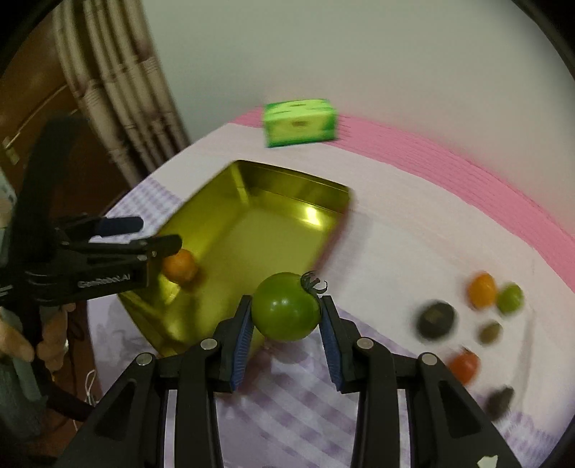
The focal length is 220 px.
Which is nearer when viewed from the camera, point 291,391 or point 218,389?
point 218,389

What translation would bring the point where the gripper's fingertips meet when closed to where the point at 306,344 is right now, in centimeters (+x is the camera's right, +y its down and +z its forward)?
(1.5, 5.5, 5.6)

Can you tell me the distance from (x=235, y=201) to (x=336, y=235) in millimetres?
163

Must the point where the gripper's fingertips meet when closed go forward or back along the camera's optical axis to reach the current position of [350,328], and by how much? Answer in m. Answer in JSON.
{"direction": "back", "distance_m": 0.041}

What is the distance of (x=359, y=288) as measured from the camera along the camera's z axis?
0.211m

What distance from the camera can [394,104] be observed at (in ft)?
1.152

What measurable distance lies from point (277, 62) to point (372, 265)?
54.3 cm

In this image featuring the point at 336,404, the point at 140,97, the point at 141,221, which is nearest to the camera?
the point at 336,404

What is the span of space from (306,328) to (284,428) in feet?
0.403

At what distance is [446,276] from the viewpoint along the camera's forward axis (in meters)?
0.201

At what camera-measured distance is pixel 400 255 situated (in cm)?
22.6

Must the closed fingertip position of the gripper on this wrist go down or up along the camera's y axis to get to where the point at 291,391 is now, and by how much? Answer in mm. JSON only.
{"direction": "down", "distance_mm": 91}

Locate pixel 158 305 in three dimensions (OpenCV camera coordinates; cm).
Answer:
(-15.4, 7.4, 22.5)

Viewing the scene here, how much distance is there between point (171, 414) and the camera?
5.87 inches

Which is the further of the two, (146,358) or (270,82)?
(270,82)

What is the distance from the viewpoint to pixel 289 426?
0.141m

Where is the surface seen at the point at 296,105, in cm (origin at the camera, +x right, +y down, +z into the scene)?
(1.7, -26.1, 36.3)

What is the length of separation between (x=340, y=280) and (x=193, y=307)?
0.160 m

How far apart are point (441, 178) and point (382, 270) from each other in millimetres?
222

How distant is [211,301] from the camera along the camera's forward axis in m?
0.222

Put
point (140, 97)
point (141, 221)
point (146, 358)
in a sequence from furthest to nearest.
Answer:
1. point (140, 97)
2. point (141, 221)
3. point (146, 358)

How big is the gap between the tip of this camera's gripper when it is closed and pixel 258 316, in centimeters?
3.0

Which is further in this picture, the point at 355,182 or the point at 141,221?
the point at 355,182

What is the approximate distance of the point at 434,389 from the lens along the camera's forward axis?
4.8 cm

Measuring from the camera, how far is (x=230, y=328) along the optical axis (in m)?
0.088

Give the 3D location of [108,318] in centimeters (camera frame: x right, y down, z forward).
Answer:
(-24.5, 10.3, 21.7)

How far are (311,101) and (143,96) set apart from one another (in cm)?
91.6
